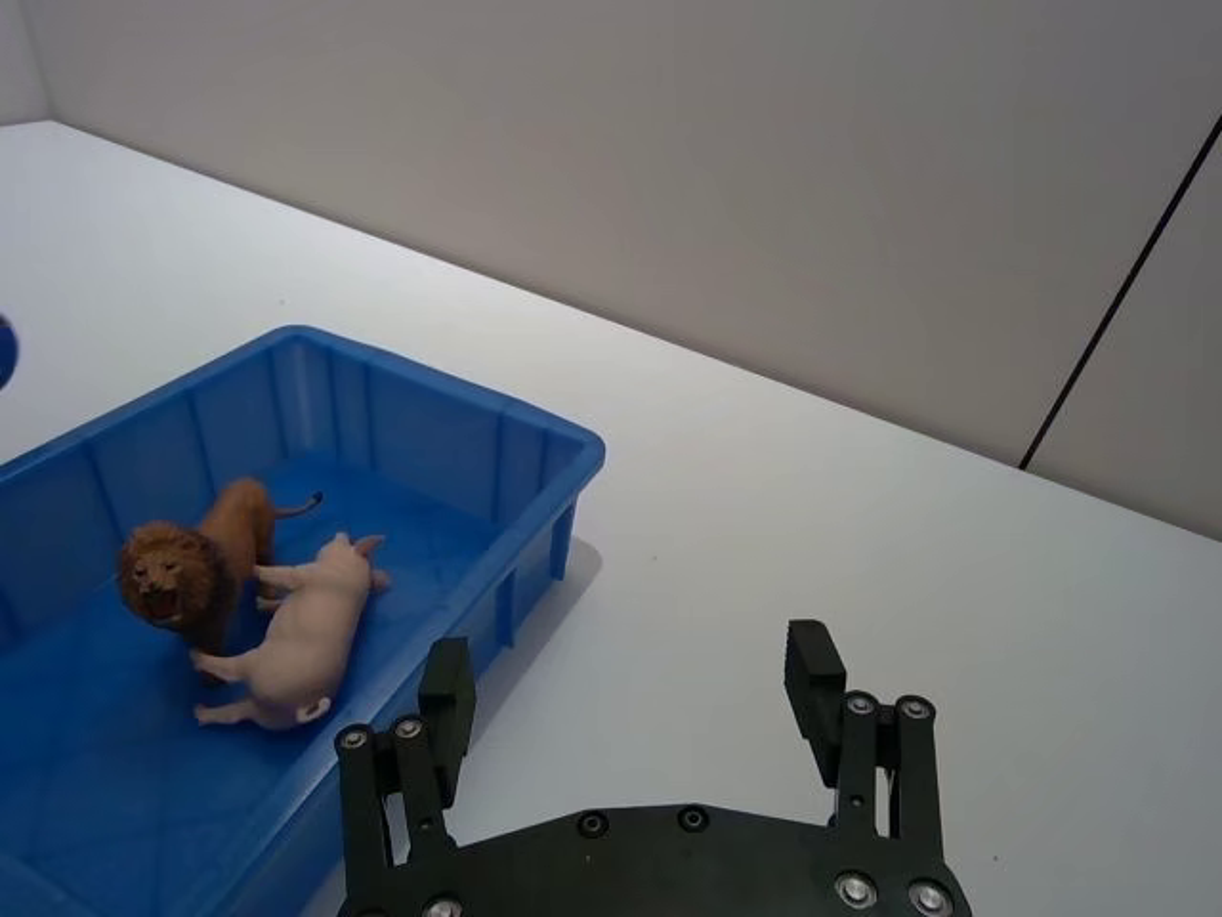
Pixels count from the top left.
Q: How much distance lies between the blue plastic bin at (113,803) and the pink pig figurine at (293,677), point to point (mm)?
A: 67 mm
